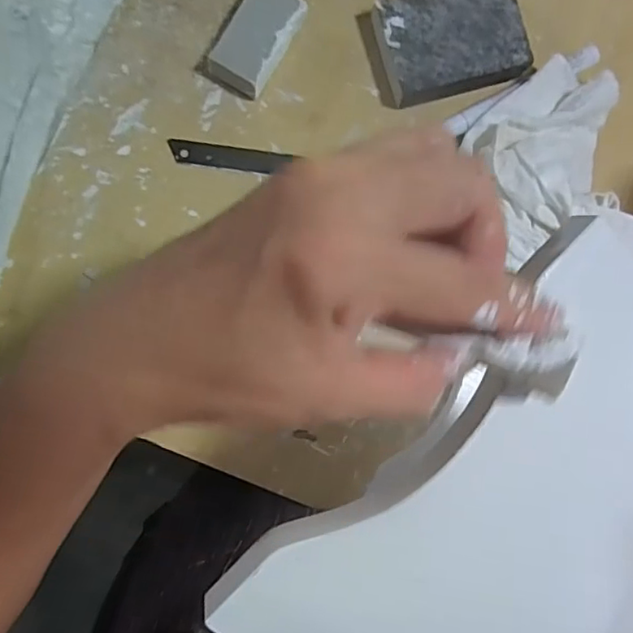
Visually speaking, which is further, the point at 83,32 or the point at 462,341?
the point at 83,32

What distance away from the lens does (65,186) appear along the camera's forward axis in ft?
1.273

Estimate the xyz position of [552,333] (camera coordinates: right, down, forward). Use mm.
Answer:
(76, 6, 177)

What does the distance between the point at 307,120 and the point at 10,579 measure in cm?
32.1

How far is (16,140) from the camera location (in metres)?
0.389

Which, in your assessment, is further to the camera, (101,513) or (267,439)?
(101,513)

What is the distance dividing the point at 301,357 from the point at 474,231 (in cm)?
6.4

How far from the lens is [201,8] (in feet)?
1.315

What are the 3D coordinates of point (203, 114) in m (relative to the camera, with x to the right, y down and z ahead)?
(-0.077, -0.139, 0.398)

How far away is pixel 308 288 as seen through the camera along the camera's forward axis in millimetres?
136

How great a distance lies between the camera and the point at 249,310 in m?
0.143

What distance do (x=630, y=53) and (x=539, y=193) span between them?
0.162 metres

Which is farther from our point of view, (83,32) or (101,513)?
(101,513)

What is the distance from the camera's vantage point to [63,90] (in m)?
0.392

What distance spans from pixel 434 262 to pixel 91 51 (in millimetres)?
347

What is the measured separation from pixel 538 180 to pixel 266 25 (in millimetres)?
206

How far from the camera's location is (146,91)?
396 millimetres

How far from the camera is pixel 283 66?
15.84 inches

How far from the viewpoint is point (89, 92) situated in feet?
1.290

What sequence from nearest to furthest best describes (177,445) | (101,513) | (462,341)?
(462,341)
(177,445)
(101,513)

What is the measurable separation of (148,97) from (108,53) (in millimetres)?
38

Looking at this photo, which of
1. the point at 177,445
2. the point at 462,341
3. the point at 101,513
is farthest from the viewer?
the point at 101,513

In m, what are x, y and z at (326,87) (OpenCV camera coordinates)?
(0.008, -0.162, 0.405)
